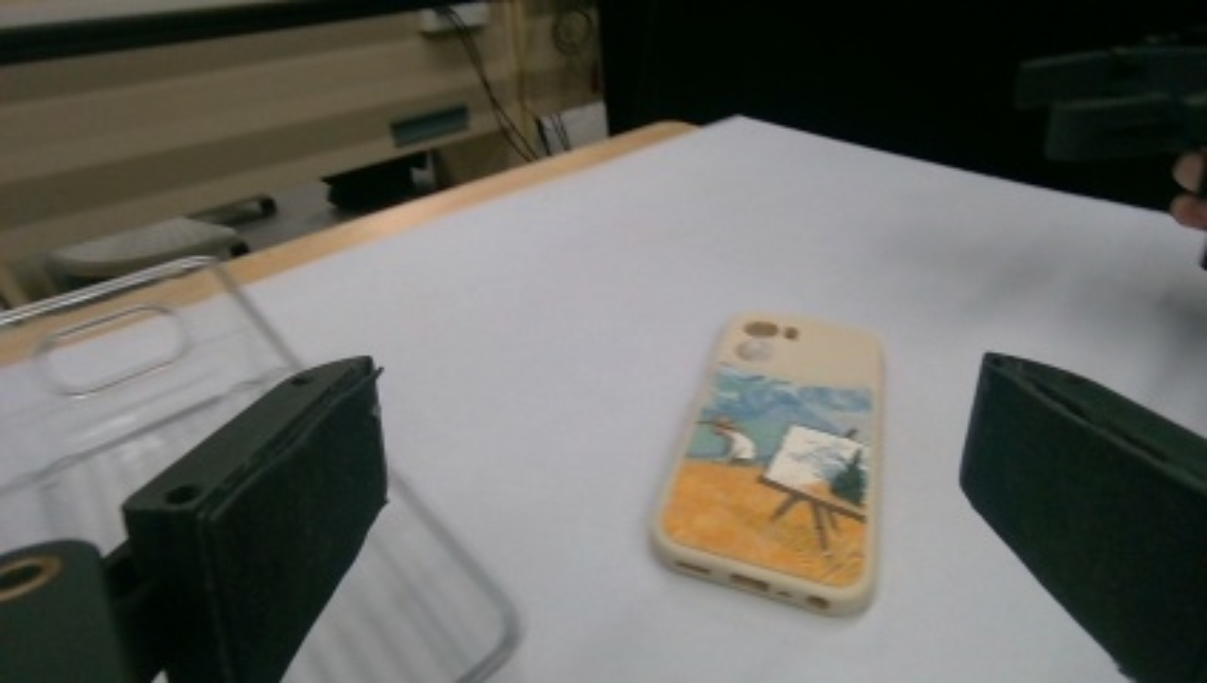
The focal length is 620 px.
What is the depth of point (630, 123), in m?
1.60
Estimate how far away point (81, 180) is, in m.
1.14
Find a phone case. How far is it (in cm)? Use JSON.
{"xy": [764, 522], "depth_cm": 22.8}
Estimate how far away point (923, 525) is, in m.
0.24
